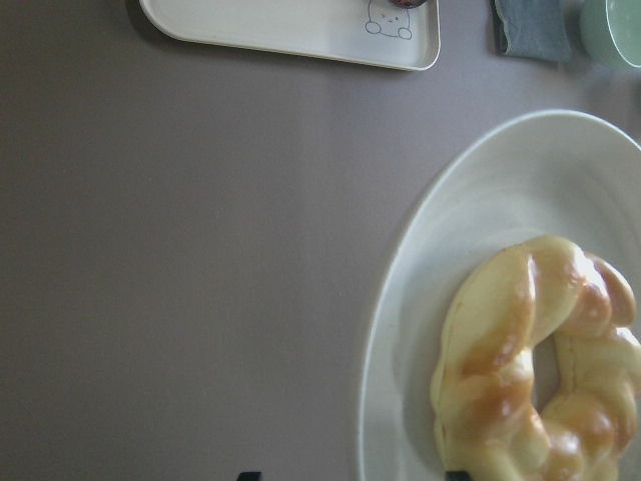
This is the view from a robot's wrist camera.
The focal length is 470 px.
From where this photo was taken, how far away is point (168, 301)?

about 0.368 m

I'd like the distance from the camera to point (527, 72).

about 0.588 m

How much further from the lens than point (442, 415) is point (143, 151)?

about 0.191 m

How far back from the lens is point (167, 193)?

about 0.367 m

